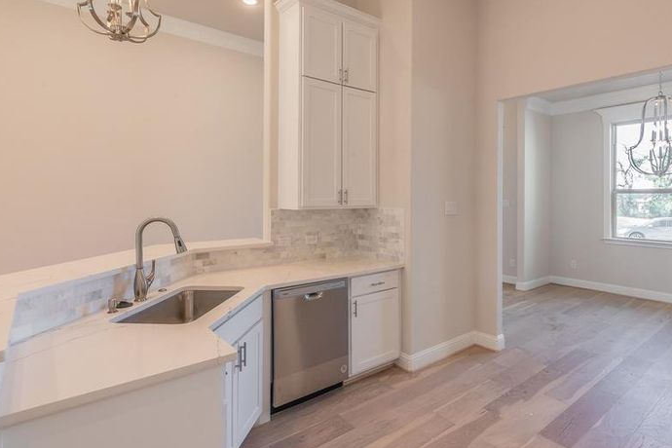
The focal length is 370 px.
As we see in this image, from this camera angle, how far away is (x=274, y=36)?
2987mm

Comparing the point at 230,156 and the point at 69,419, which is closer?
the point at 69,419

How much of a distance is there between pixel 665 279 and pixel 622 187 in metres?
1.38

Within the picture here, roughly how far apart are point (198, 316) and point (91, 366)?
1.06 metres

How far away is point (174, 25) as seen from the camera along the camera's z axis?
4.41 metres

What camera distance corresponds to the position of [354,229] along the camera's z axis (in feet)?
11.8

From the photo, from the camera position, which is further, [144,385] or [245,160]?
[245,160]

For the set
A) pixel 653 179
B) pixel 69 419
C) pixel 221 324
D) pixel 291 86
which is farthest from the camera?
pixel 653 179

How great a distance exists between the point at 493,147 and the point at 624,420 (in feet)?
7.31

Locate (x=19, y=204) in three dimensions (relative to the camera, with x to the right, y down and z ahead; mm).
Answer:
(-2920, -204, 3684)

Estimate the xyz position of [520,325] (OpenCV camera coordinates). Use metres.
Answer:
(2.05, 1.11, 4.03)

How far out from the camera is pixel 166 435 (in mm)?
1321

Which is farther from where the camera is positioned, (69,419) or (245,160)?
(245,160)

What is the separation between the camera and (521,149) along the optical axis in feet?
17.6

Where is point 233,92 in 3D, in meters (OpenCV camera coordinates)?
(-1.33, -1.75, 4.87)

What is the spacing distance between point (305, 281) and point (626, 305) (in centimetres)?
460

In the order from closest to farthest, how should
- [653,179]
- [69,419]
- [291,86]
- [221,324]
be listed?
[69,419]
[221,324]
[291,86]
[653,179]

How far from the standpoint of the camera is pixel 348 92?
3038mm

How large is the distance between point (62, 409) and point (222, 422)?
474 millimetres

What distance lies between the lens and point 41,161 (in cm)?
376

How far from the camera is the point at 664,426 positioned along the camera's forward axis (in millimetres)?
2251

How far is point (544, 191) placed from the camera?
5.85 metres

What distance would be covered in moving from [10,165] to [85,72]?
1.14m
